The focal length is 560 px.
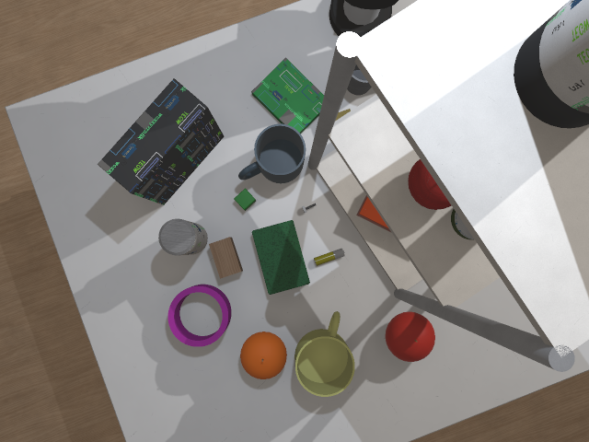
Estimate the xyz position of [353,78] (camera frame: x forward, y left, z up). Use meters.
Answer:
(0.854, -0.091, 0.217)

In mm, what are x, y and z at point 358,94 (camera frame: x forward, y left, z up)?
(947, -108, 214)

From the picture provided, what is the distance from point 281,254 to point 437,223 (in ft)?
1.056

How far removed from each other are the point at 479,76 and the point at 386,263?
1.856ft

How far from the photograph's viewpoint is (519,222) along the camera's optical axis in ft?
1.265

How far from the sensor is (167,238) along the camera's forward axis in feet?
2.646

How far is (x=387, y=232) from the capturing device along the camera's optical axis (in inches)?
36.67

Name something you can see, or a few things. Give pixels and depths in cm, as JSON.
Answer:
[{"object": "sponge", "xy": [281, 257], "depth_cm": 91.3}, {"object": "mug", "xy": [324, 361], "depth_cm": 92.9}, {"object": "box", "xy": [163, 145], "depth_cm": 74.7}, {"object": "block", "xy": [245, 199], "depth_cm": 91.9}]

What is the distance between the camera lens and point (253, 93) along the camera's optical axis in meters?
0.934

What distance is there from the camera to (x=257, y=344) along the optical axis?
87.1cm

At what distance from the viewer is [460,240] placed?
65.8 cm

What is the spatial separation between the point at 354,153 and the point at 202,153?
0.329 m

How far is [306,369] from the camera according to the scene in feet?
3.045

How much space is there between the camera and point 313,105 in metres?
0.934

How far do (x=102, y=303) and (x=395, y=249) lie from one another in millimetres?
494
